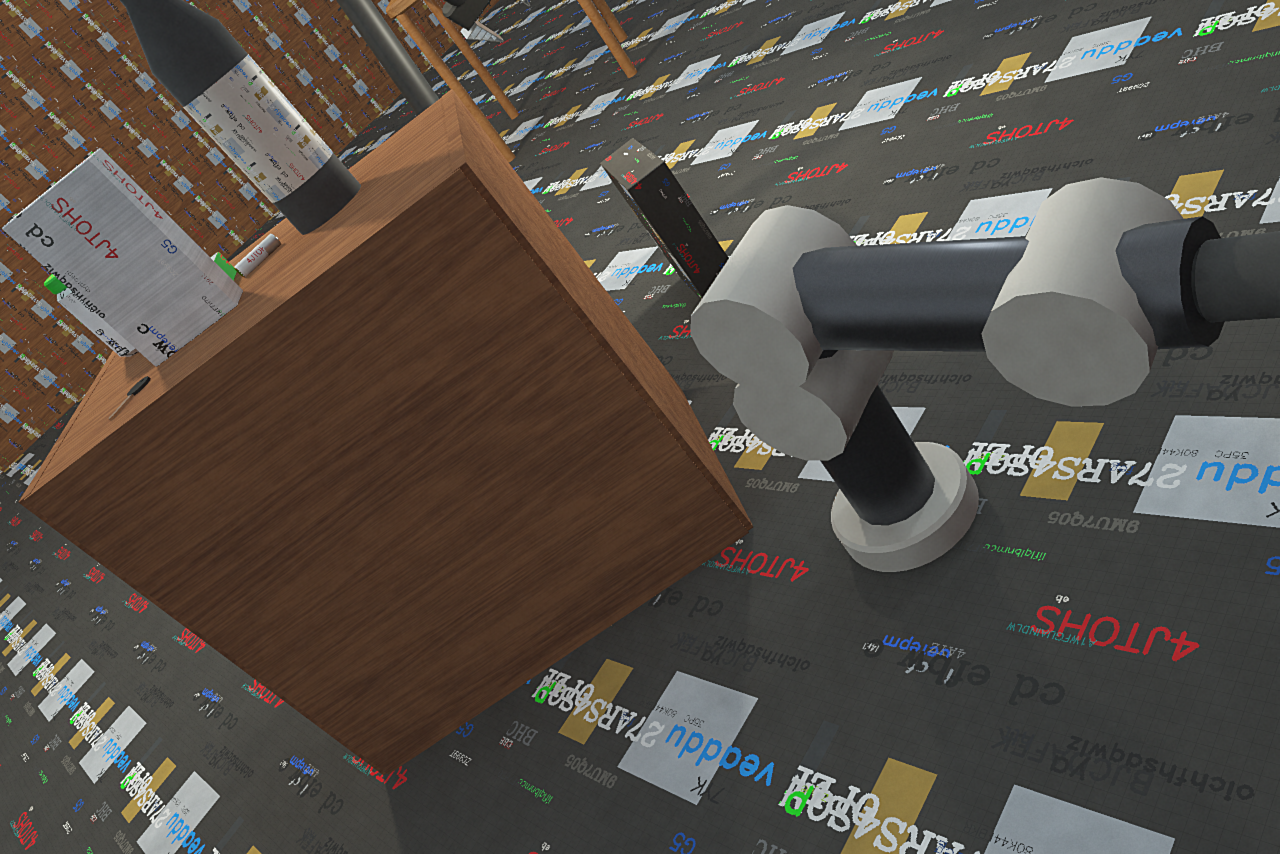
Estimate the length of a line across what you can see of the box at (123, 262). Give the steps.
Actual size ~ 10.8 cm
Edges: (84, 302), (169, 217)
Size in pixels = sqrt((169 - 84)**2 + (302 - 217)**2) = 120 px
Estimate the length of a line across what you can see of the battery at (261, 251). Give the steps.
Actual size ~ 4.9 cm
Edges: (239, 272), (276, 238)
Size in pixels = sqrt((276 - 239)**2 + (272 - 238)**2) = 50 px
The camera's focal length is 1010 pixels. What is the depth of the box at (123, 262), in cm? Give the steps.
Depth = focal length * actual size / size in pixels = 1010 * 10.8 / 120 = 90.9 cm
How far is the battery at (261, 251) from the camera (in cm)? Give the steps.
Depth = focal length * actual size / size in pixels = 1010 * 4.9 / 50 = 99.0 cm
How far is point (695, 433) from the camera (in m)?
1.106
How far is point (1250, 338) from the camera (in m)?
0.842
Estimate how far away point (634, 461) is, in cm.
96.7
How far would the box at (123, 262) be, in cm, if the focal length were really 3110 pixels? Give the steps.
Depth = focal length * actual size / size in pixels = 3110 * 10.8 / 120 = 279.9 cm
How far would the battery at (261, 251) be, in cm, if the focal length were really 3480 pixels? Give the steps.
Depth = focal length * actual size / size in pixels = 3480 * 4.9 / 50 = 341.0 cm
